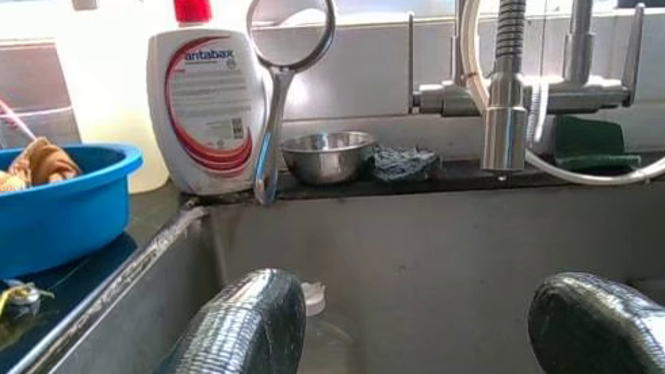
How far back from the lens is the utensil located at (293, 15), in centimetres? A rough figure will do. Roughly 47cm.
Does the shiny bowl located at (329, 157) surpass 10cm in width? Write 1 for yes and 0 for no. 0
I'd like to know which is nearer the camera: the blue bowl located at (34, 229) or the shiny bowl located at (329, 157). That's the blue bowl.
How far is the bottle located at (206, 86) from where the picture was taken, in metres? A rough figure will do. That's 0.44m.
